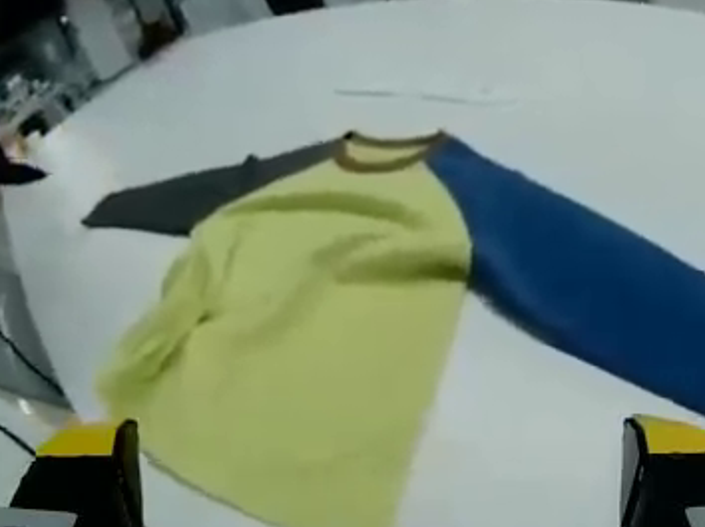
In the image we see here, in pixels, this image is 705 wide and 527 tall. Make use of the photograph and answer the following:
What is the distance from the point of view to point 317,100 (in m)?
0.64

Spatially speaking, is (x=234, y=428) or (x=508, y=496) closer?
(x=508, y=496)

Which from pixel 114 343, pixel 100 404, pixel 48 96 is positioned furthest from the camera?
pixel 48 96

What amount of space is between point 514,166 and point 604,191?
0.310ft

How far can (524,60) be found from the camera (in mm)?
547

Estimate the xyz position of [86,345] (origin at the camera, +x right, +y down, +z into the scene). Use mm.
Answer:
(-295, 93, 396)

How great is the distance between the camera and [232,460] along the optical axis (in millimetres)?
260

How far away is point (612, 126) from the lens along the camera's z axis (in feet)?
1.26

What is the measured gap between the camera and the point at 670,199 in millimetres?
291

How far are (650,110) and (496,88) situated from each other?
20.8 cm

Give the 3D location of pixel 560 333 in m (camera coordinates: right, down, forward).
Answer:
(0.134, 0.047, 0.249)

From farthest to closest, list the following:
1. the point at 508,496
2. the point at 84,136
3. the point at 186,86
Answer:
the point at 84,136 > the point at 186,86 > the point at 508,496

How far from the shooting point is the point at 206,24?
1909mm

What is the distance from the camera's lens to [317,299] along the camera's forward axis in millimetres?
336

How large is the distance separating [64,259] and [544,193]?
662 mm

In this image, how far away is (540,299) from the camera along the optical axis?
267 millimetres

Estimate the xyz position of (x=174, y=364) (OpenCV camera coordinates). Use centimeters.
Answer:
(-15.0, 8.6, 32.7)

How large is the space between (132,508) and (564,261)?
0.30 metres

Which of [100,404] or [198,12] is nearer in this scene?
[100,404]

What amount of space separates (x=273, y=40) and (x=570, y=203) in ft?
3.43

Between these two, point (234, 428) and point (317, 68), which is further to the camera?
point (317, 68)

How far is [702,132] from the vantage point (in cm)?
33.1

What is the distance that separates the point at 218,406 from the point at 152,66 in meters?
1.84
